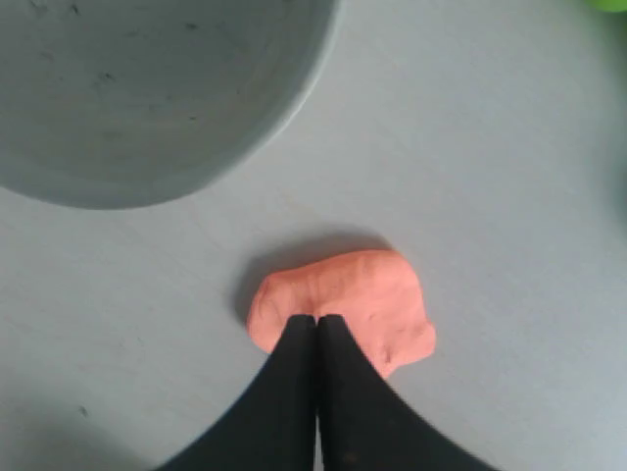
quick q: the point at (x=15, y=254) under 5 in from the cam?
nope
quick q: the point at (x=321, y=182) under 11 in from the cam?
yep
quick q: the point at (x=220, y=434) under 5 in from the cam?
yep
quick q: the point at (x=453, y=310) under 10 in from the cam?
yep
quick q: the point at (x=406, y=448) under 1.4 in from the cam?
nope
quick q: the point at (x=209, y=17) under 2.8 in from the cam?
nope
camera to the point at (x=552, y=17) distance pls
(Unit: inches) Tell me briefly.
From where the picture was taken, the point at (x=552, y=17) is about 6.4 in away.
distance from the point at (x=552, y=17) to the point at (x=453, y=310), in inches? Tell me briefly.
The straight-line distance between the point at (x=552, y=17) and the point at (x=453, y=310) is 4.2 in.
